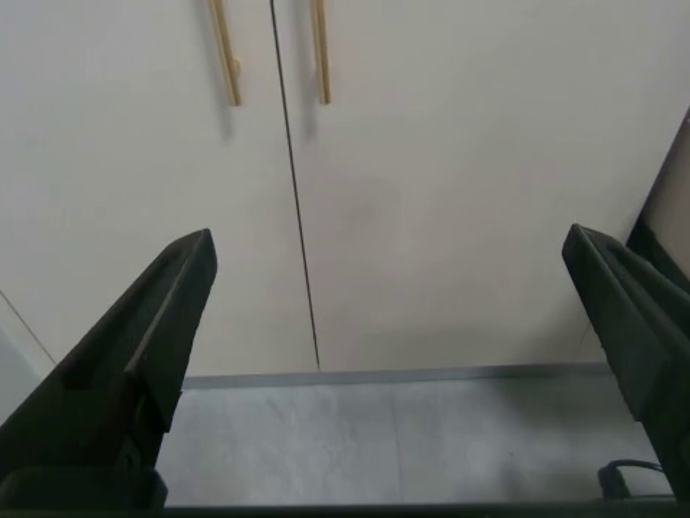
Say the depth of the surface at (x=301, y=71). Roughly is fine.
40 centimeters from the camera.
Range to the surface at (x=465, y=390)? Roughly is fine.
77 centimeters.
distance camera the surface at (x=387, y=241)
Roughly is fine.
That's 53 centimeters.
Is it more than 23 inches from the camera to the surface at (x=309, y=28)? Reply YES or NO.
NO
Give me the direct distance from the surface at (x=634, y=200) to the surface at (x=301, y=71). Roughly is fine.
Around 38 centimeters, point to point.
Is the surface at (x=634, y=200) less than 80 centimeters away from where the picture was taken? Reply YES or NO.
YES
